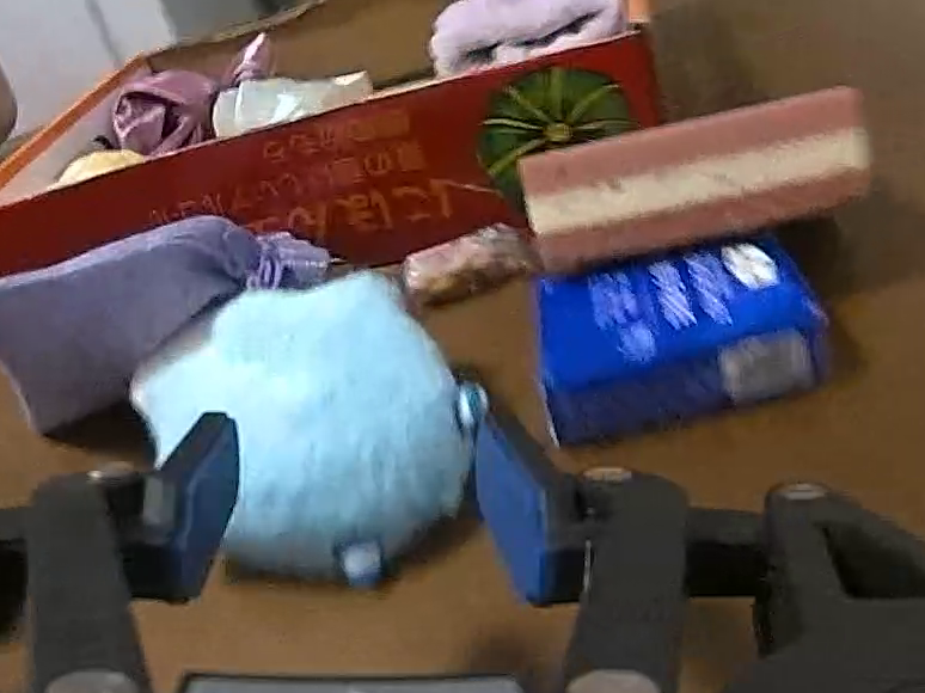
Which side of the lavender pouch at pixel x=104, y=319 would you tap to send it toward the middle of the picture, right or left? left
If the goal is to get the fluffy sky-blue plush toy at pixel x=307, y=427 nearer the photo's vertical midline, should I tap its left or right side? left
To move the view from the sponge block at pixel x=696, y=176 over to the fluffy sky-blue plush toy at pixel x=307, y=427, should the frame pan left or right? left
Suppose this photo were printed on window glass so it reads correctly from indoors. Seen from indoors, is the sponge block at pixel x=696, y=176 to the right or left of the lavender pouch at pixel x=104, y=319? right
